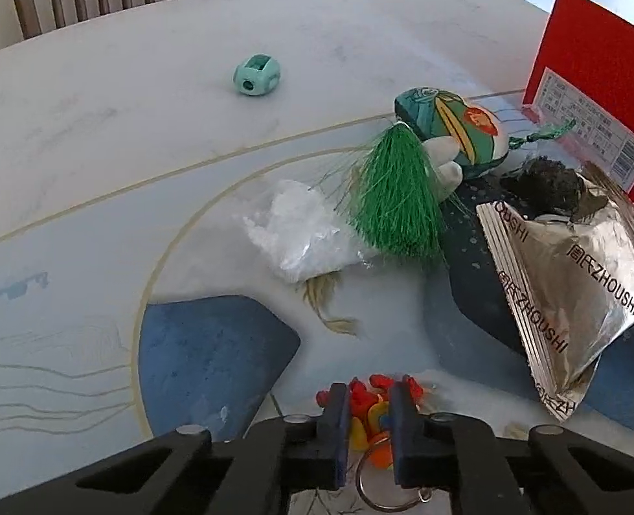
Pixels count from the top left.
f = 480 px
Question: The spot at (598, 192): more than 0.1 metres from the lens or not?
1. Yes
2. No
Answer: 1. Yes

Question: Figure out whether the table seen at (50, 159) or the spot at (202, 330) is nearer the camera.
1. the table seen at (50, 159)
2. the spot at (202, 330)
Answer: 2. the spot at (202, 330)

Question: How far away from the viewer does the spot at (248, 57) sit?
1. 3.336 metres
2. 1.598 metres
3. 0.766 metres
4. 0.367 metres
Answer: 4. 0.367 metres

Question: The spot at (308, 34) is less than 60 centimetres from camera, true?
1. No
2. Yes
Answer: 2. Yes

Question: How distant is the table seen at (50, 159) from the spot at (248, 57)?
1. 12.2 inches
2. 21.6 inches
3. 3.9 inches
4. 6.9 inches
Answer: 4. 6.9 inches

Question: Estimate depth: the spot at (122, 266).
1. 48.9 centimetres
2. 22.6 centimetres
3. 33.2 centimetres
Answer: 2. 22.6 centimetres

